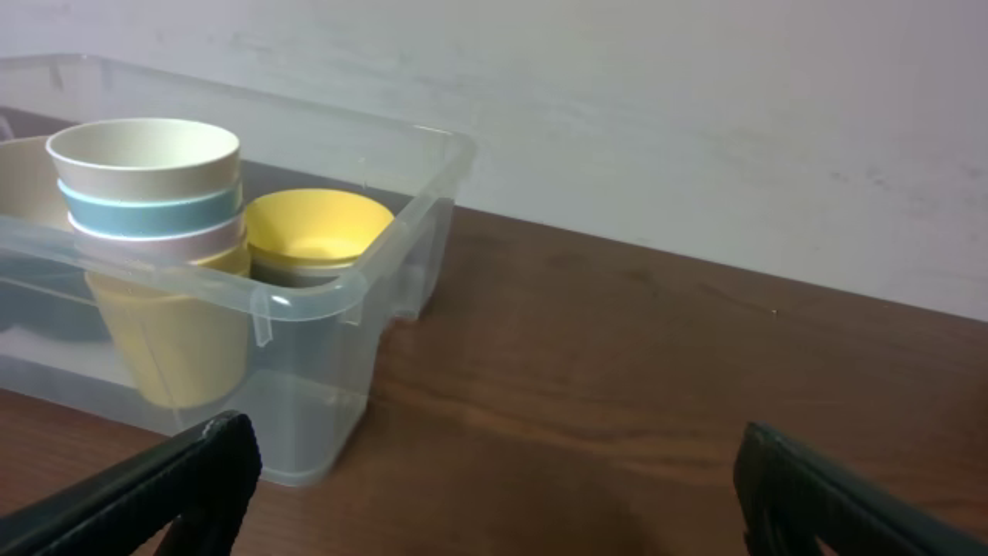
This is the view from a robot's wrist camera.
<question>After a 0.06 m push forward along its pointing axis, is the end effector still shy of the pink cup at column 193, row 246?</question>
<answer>yes</answer>
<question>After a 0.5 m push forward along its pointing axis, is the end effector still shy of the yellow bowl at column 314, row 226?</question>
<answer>no</answer>
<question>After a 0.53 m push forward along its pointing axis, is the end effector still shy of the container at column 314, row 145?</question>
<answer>no</answer>
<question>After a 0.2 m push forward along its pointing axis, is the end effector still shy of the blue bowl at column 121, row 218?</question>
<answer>no</answer>
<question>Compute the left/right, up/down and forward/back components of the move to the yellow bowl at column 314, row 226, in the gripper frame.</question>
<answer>It's 0.148 m to the left, 0.064 m down and 0.323 m forward.</answer>
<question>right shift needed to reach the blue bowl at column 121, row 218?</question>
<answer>no</answer>
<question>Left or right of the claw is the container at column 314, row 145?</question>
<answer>Should be left.</answer>
